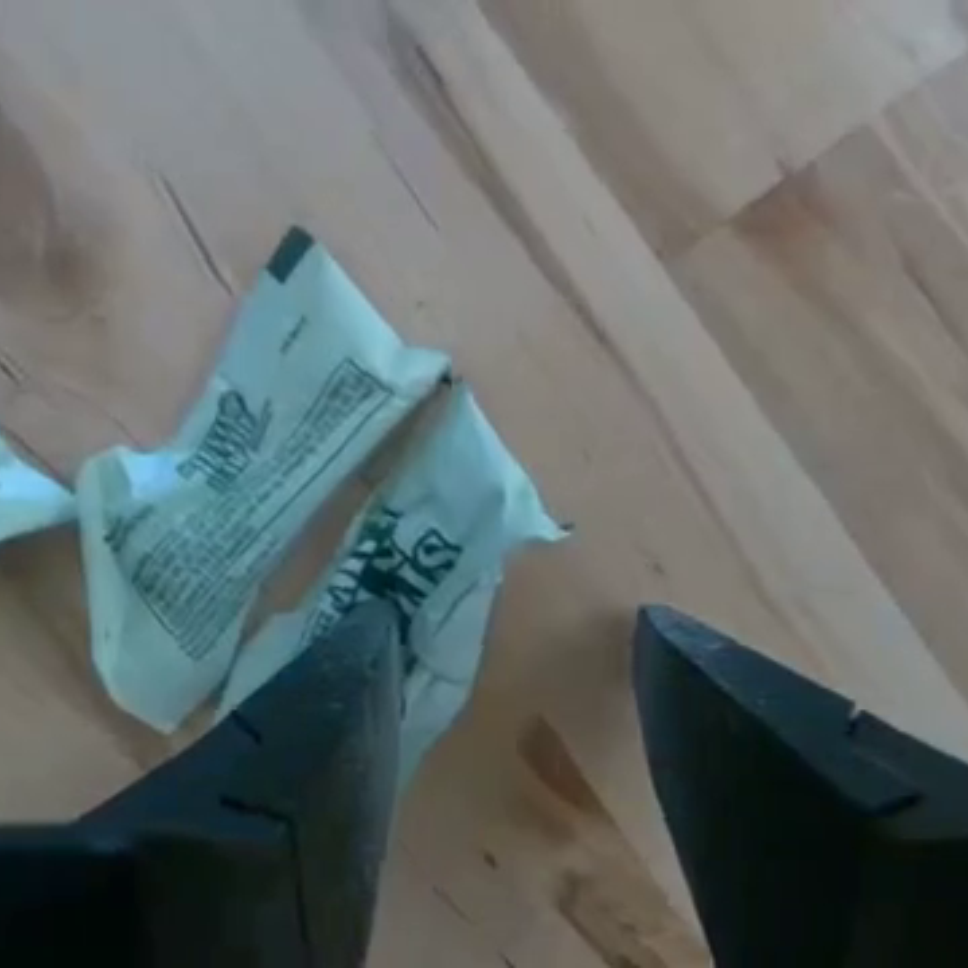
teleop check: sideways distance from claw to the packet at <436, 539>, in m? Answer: 0.012 to the left
